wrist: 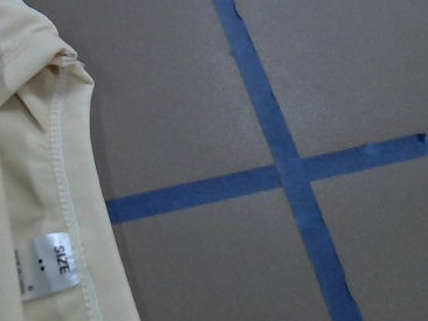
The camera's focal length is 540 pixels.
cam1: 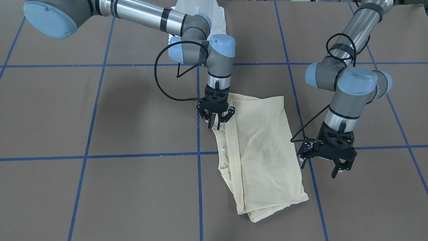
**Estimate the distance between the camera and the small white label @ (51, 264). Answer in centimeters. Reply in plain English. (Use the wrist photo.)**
It's about 17.5 cm away.

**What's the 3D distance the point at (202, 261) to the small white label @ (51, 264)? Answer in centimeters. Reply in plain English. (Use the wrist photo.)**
Straight line: 5.2 cm.

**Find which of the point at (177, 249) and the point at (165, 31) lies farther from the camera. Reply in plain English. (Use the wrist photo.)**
Looks like the point at (165, 31).

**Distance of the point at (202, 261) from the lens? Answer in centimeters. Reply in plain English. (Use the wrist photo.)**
Close to 18.6 cm.

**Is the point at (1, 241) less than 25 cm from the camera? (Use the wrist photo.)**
yep

